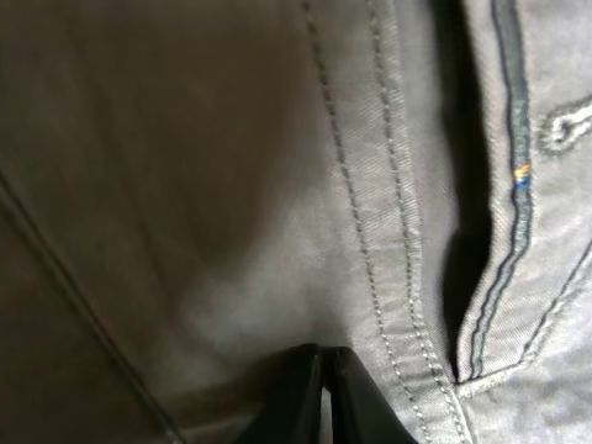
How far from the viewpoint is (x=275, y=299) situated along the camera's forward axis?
0.092 metres

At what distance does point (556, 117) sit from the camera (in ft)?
0.287

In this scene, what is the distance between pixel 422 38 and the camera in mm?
76

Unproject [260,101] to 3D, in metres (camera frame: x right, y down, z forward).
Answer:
(-0.006, -0.023, 0.076)

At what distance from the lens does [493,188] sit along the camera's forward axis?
0.091 m

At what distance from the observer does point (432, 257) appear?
0.096 meters

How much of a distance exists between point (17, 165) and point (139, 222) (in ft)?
0.071

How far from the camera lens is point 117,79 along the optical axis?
0.232 ft

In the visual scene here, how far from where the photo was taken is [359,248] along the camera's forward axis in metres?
0.091

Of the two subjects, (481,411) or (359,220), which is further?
(481,411)

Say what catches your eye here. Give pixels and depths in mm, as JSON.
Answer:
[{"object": "grey fabric", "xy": [178, 185], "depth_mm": 79}]

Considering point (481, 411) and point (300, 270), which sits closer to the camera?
point (300, 270)

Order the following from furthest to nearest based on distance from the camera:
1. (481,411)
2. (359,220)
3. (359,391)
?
(481,411) → (359,220) → (359,391)

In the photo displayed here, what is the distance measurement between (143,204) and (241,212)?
19 mm

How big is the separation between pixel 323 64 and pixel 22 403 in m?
0.095

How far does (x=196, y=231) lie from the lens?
8.3 centimetres

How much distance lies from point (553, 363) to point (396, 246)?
0.258 ft

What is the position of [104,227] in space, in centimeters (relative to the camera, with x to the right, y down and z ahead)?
(-3.7, 0.1, 8.0)
